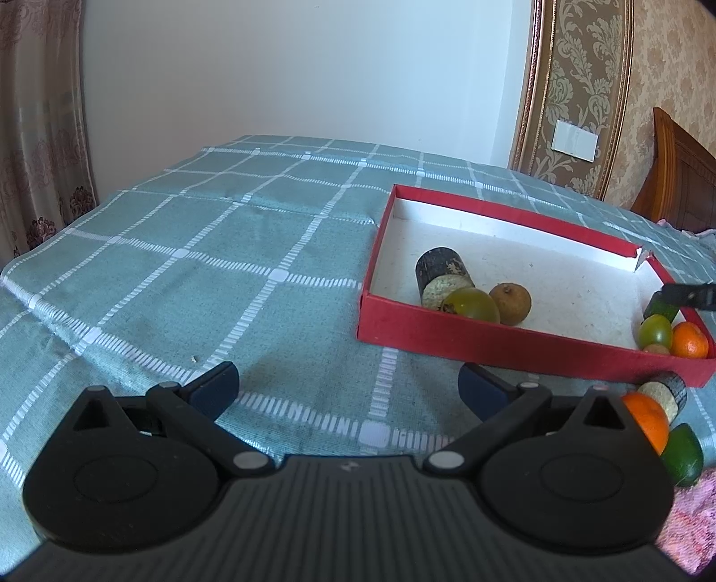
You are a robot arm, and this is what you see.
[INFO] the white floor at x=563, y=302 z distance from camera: 0.235 metres
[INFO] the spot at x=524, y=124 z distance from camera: 0.701 metres
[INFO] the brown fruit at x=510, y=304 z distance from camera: 0.192 metres
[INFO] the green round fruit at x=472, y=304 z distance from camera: 0.173 metres
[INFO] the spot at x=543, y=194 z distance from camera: 0.495 metres
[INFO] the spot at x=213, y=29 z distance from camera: 0.605 metres
